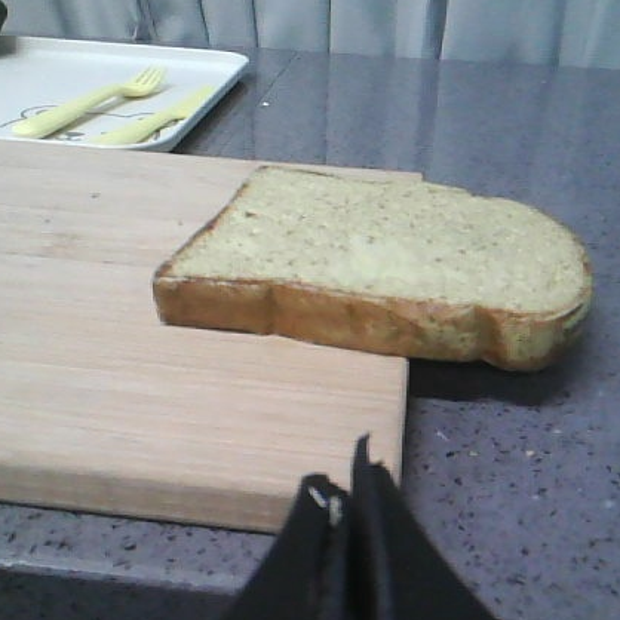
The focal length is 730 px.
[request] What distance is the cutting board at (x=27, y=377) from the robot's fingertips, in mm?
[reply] The fingertips are 140 millimeters from the cutting board at (x=27, y=377).
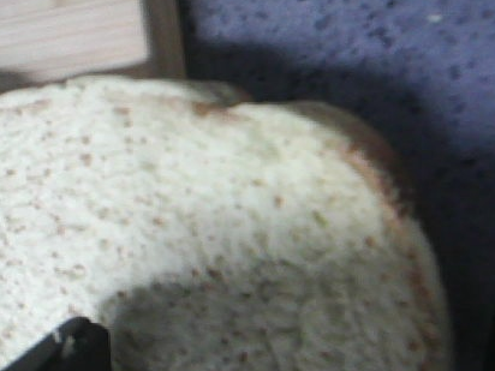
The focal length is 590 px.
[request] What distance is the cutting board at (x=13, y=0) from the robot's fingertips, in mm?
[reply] The fingertips are 110 millimeters from the cutting board at (x=13, y=0).
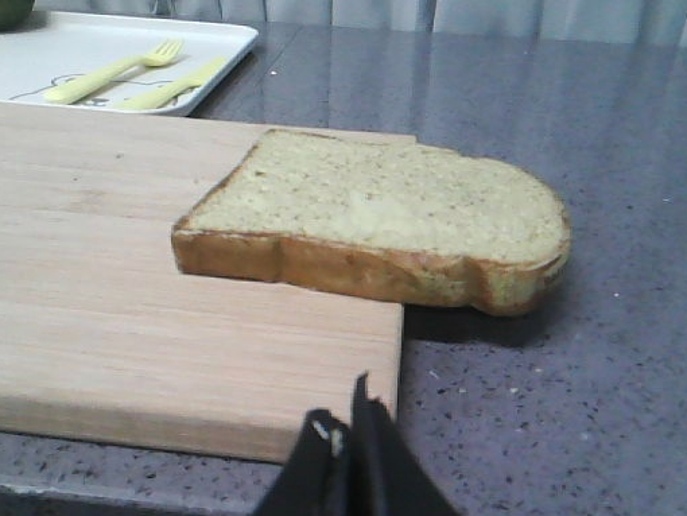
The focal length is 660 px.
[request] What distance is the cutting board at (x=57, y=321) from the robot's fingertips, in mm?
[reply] The fingertips are 141 millimeters from the cutting board at (x=57, y=321).
